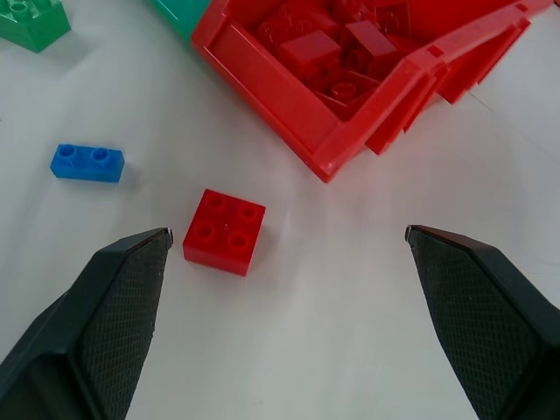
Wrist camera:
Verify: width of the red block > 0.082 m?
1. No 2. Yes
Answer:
1
